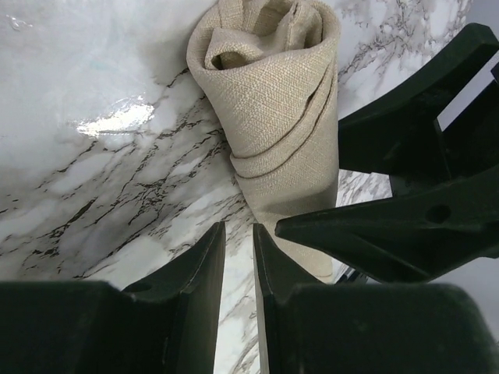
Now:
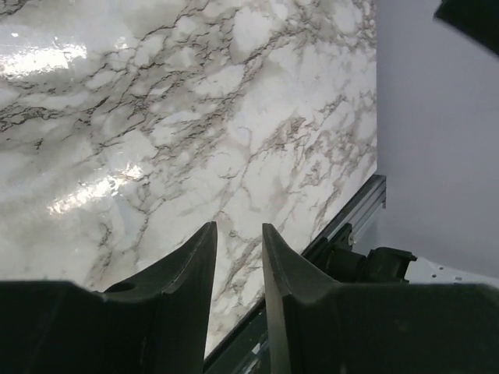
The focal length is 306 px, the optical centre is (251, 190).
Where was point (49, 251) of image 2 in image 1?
out of view
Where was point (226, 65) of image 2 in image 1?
hidden
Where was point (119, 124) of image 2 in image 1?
[115, 235]
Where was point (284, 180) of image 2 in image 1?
hidden
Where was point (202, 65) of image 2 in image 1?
hidden
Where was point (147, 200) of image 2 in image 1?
hidden
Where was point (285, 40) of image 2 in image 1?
[371, 57]
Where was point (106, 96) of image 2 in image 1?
[94, 196]
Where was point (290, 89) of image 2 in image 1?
hidden
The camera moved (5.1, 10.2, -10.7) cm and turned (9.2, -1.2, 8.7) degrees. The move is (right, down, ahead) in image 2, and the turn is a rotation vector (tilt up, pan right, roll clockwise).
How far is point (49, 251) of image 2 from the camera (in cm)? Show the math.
In image 1: out of view, so can't triangulate
Estimated depth ≈ 21.3 cm
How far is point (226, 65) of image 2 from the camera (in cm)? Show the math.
In image 1: hidden, so can't triangulate
Estimated depth ≈ 31.3 cm
